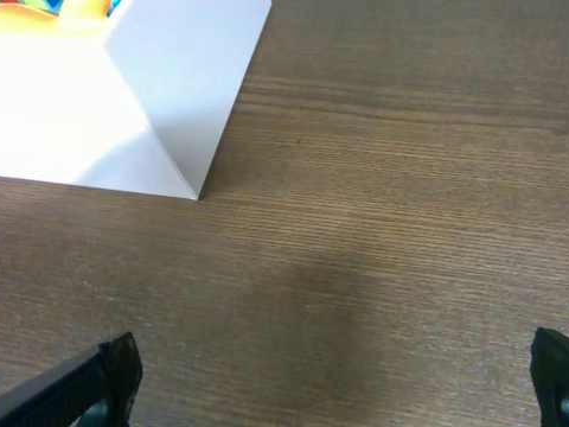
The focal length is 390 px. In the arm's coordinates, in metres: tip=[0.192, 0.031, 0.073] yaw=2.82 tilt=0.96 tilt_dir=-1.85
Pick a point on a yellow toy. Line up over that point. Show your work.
Yellow toy: pixel (5, 18)
Where the gripper would land: (336, 390)
Offset right in the picture ≈ -0.181 m
Offset up in the picture ≈ 0.181 m
Picture right, in the arm's axes = (cos(yaw), sin(yaw)) = (cos(2.82), sin(2.82)) = (-0.949, 0.316)
Picture up, in the arm's axes = (-sin(yaw), cos(yaw)) = (-0.316, -0.949)
Move = offset right × picture right + offset up × picture up = -0.181 × (-0.949, 0.316) + 0.181 × (-0.316, -0.949) = (0.115, -0.229) m
Target = tip + move = (0.192, 0.031) + (0.115, -0.229) = (0.307, -0.198) m
Distance to move = √(0.115² + (-0.229)²) = 0.256 m
Lined up to begin with (within 0.02 m)? 0.256 ≥ 0.02, so no
